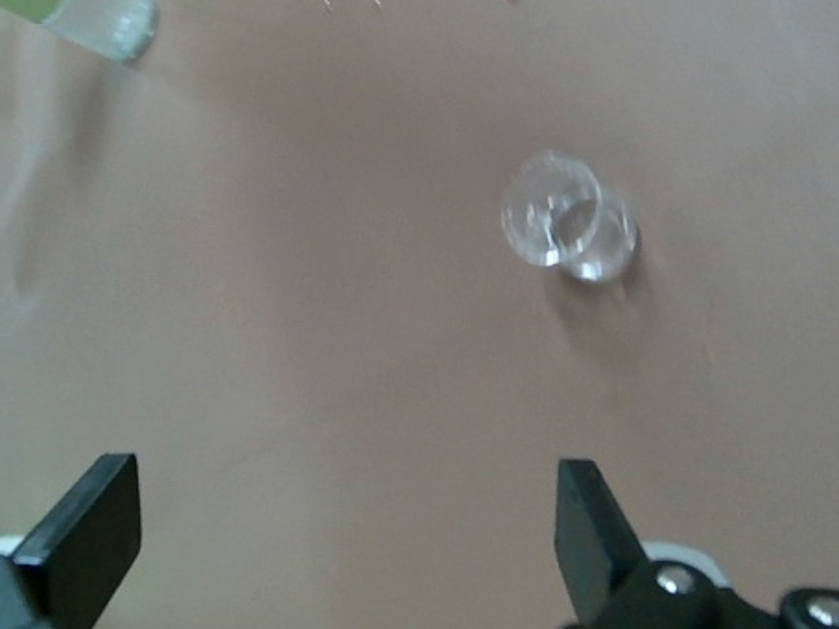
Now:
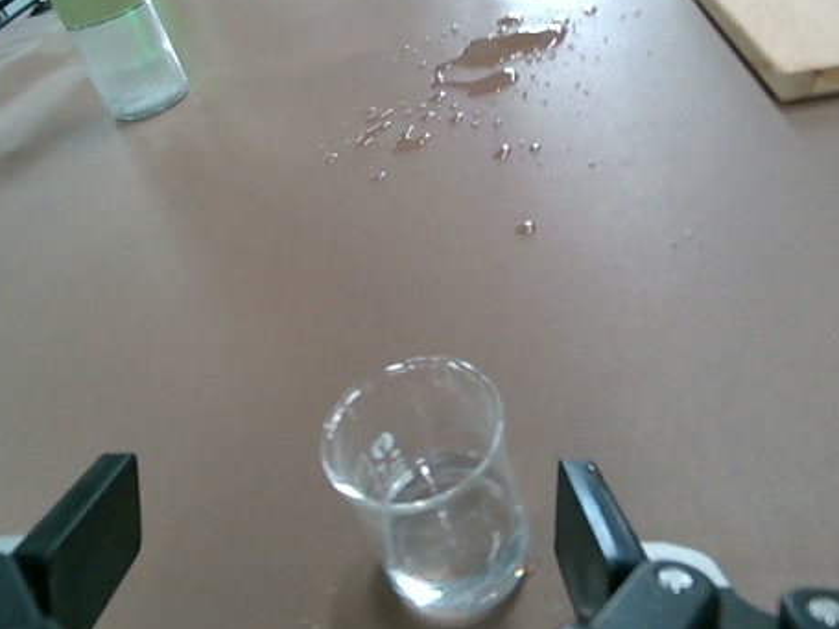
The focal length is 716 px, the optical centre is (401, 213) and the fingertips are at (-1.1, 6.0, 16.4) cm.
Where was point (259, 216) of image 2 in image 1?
[314, 85]
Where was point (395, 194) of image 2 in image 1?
[400, 14]
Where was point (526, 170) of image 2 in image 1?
out of view
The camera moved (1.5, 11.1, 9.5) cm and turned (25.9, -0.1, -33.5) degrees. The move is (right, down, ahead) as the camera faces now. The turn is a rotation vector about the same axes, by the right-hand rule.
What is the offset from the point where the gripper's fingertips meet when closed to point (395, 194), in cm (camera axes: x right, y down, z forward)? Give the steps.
Same point in image 1: (400, 14)
Lens distortion: small
Without the rotation = (400, 14) rotated by (-25.9, 0.1, 33.5) degrees = (417, 358)
Shift in y = 358 - 194 = 164 px
Pixels from centre = 358 - 213 = 145 px
Depth = (focal length · move down - pixels from centre · move ahead) / shift = (716 · 11.1 - 145 · 9.5) / 164 = (7947.6 - 1377.5) / 164 = 6570.1 / 164 = 40.1 cm
Right of the camera = (x - centre x) · depth / focal length = (395 - 401) · 40.1 / 716 = -0.3 cm
Down from the camera = (y - centre y) · depth / focal length = (194 - 213) · 40.1 / 716 = -1.1 cm
From the fingertips = (right, down, depth) - fingertips = (-0.3, -1.1, 40.1) - (-1.1, 6.0, 16.4) = (0.8, -7.1, 23.7) cm
Between the fingers? no
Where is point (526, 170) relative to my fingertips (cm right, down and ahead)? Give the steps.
Same point in image 1: out of view, so can't triangulate
Depth by eye ≈ 38.3 cm
Right of the camera = (x - centre x) · depth / focal length = (526 - 401) · 38.3 / 716 = 6.7 cm
Down from the camera = (y - centre y) · depth / focal length = (170 - 213) · 38.3 / 716 = -2.3 cm
From the fingertips = (right, down, depth) - fingertips = (6.7, -2.3, 38.3) - (-1.1, 6.0, 16.4) = (7.8, -8.3, 21.9) cm
Between the fingers? no
